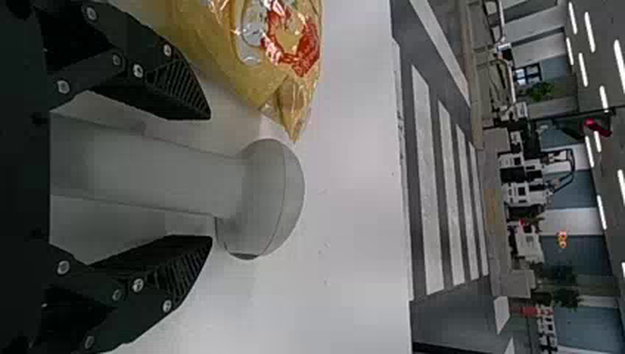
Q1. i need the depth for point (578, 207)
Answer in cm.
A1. 1172.1 centimeters

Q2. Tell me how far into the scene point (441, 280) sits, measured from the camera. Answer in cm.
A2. 319.2 centimeters

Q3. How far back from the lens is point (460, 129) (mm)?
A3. 5050 millimeters

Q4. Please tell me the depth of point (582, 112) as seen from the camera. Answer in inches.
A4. 204.3 inches

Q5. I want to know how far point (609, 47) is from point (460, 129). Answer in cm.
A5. 551.3 centimeters

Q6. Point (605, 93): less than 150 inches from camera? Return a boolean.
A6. false

